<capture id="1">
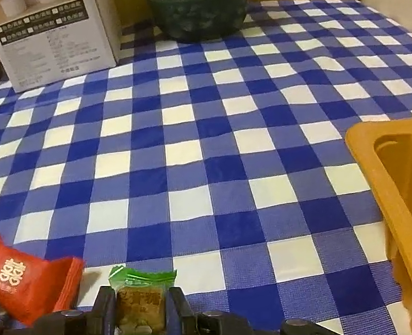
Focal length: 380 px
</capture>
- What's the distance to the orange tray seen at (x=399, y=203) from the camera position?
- 14.3 centimetres
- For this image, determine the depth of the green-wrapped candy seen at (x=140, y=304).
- 12.8 centimetres
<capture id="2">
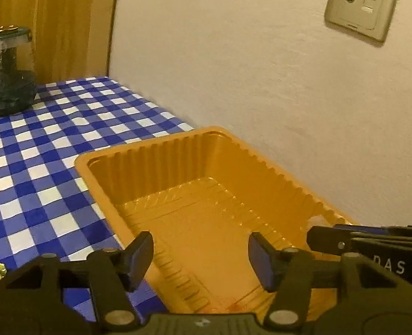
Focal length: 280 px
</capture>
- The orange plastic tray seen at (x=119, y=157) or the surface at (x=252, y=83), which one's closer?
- The orange plastic tray seen at (x=119, y=157)
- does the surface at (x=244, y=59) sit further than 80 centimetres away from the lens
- No
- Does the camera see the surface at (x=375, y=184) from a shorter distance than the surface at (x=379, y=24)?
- No
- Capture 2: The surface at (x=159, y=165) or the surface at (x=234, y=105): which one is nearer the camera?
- The surface at (x=159, y=165)
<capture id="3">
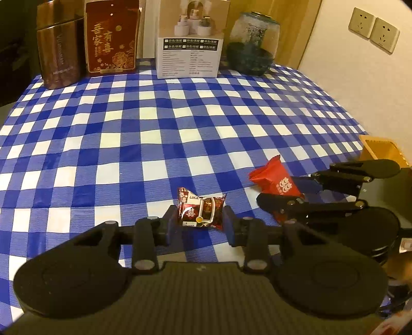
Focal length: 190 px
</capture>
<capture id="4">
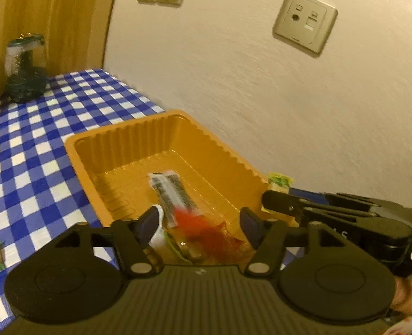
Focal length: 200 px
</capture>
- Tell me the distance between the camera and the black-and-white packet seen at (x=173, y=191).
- 26.1 centimetres
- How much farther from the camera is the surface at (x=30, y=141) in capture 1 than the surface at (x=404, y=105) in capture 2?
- 6.6 centimetres
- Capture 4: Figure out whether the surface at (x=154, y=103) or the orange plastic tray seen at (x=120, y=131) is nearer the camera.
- The orange plastic tray seen at (x=120, y=131)
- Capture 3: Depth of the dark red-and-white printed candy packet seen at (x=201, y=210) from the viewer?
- 15.1 centimetres
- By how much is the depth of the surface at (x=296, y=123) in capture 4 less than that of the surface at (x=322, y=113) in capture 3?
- 9.0 centimetres
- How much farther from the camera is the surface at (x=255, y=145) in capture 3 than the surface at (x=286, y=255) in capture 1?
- 5.8 centimetres
